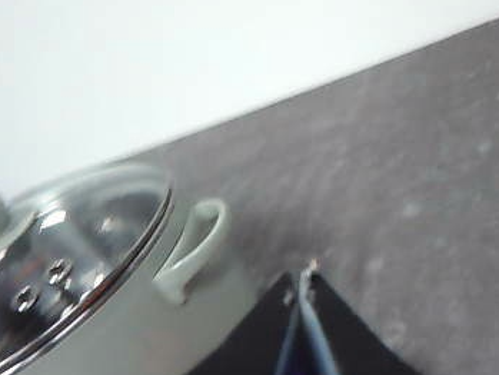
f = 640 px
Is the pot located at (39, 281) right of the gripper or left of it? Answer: Looks like left.
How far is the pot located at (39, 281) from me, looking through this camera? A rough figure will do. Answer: Estimated at 18 in.
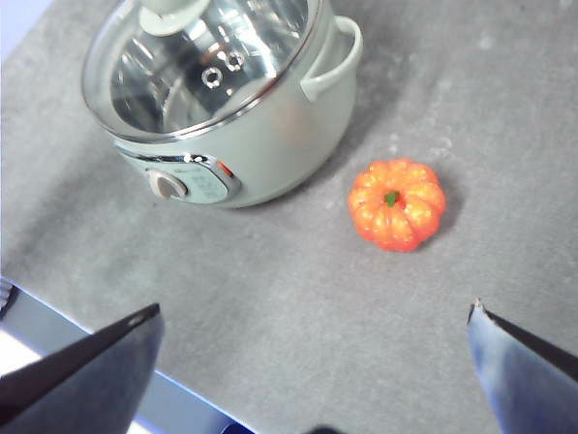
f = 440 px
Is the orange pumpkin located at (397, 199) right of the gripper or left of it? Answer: Looks like right.
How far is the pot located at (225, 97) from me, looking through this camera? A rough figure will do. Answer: Estimated at 20 in.
